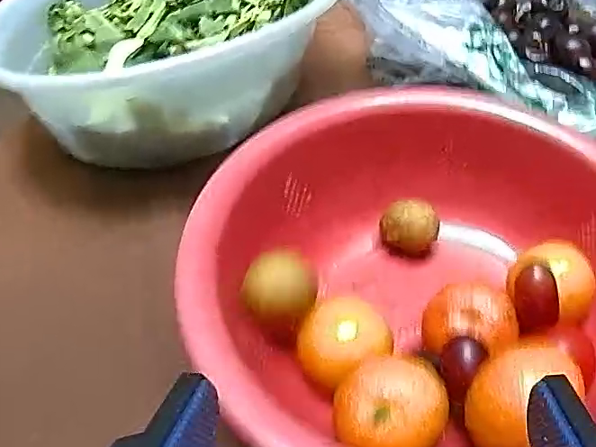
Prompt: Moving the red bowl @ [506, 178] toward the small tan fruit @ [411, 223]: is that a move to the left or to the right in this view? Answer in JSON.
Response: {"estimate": "left"}

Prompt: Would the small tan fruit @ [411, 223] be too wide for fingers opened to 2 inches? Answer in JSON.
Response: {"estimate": false}

